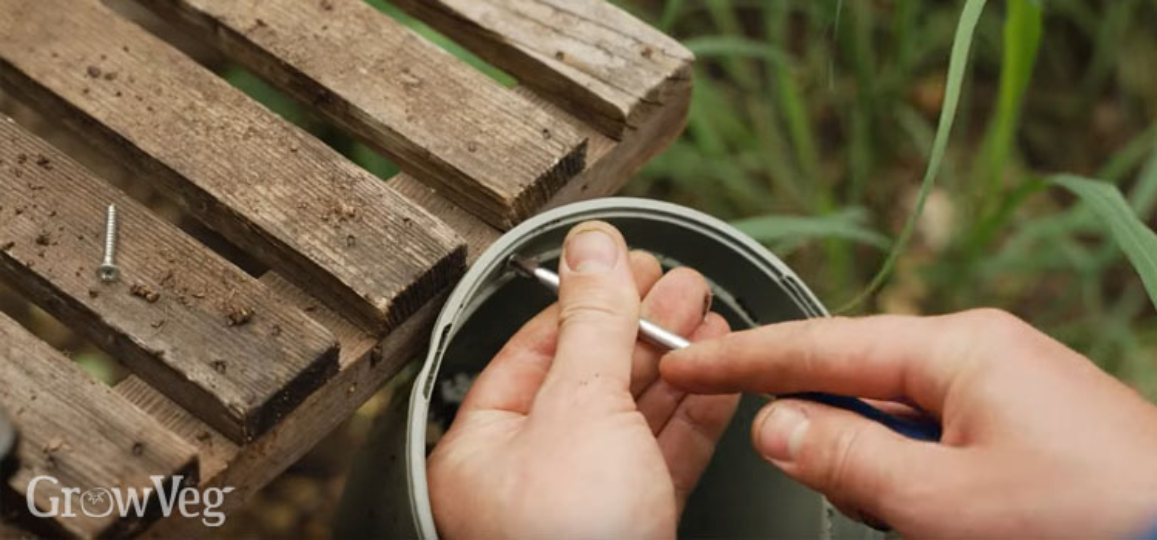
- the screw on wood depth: 83.8 centimeters.
